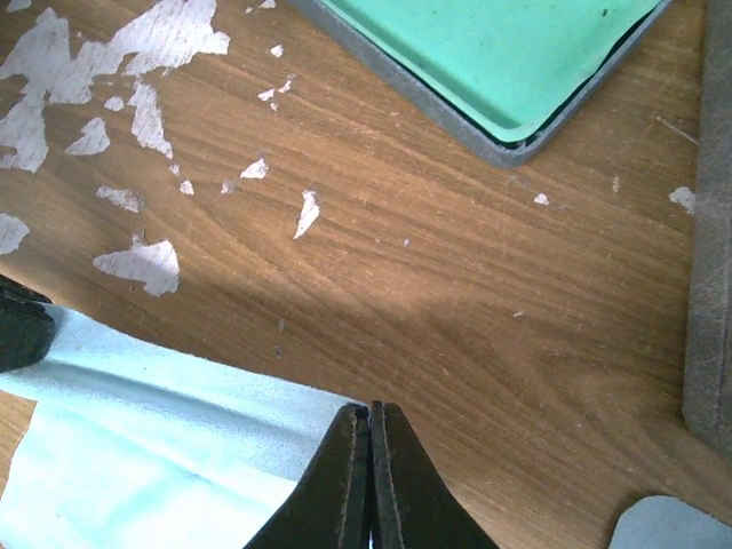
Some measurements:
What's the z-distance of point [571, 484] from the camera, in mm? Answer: 122 millimeters
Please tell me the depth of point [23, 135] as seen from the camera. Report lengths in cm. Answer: 16.6 centimeters
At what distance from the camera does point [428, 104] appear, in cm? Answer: 12.7 centimeters
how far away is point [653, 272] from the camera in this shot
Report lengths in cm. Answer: 12.4 centimeters
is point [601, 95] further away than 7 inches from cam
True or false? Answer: False
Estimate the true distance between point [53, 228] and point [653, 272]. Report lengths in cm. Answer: 19.8 centimeters
